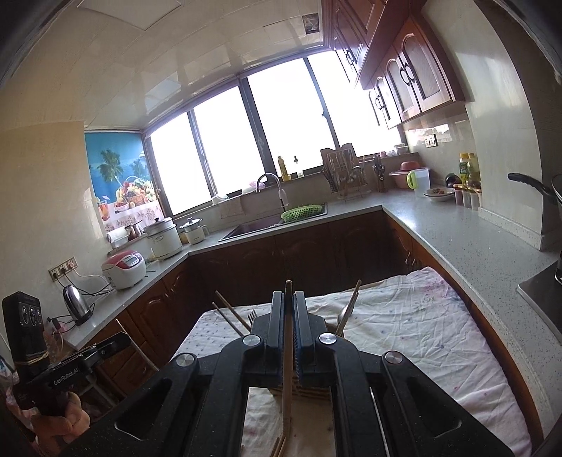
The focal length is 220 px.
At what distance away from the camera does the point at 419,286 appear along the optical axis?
48.7 cm

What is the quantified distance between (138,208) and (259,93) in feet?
5.411

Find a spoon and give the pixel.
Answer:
(343, 315)

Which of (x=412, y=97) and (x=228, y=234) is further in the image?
(x=228, y=234)

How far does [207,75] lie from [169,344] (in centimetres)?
221.1

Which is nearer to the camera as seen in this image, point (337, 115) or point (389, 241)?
point (389, 241)

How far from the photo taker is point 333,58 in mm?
1452

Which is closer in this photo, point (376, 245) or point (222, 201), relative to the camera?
point (376, 245)

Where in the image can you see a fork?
(252, 318)

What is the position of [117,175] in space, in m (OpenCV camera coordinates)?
(-1.646, -0.647, 1.576)

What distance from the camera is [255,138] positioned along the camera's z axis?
6.098 feet

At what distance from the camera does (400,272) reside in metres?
1.013

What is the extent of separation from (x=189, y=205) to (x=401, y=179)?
6.826 ft

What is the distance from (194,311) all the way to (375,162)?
1724 mm

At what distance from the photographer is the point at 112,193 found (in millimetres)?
1504

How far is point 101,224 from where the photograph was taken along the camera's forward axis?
4.176ft

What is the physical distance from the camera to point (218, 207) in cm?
195.2

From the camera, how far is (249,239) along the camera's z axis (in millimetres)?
1407

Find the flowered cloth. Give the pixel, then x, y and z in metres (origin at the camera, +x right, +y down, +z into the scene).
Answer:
(403,337), at (0.243, 0.198, 0.366)

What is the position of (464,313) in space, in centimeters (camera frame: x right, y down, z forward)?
(39.4, 15.9, 33.5)
